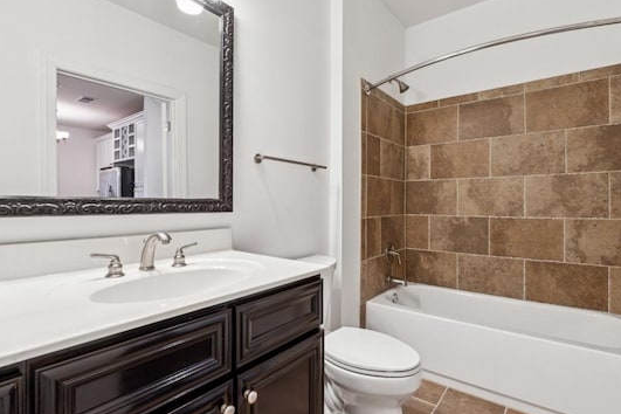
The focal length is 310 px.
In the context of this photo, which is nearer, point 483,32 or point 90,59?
point 90,59

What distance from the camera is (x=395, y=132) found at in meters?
2.54

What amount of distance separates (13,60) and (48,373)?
863 mm

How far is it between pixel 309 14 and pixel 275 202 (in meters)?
1.13

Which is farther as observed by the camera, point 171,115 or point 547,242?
point 547,242

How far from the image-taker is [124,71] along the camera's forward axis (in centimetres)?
110

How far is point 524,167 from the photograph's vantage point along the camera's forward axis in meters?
2.18

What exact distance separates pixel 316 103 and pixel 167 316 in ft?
5.05

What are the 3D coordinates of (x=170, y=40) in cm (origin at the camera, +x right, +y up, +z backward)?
(-54, 65, -122)

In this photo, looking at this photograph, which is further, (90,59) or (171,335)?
(90,59)

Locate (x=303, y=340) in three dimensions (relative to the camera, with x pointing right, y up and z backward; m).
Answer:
(-0.02, -0.42, -0.99)

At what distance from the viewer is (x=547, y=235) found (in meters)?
2.10

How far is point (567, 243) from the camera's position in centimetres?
204

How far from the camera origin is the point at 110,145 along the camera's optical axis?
42.7 inches

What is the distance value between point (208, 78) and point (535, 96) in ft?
7.07

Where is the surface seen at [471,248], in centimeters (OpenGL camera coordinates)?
(124, -32, -238)

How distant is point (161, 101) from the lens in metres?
1.21

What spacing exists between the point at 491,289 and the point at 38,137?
2.66m

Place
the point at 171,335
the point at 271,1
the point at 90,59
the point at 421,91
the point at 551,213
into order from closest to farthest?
the point at 171,335, the point at 90,59, the point at 271,1, the point at 551,213, the point at 421,91

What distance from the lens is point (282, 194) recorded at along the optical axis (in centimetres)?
167

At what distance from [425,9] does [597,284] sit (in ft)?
7.52

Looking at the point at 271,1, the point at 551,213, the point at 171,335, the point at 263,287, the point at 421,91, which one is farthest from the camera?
the point at 421,91

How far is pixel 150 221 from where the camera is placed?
45.1 inches
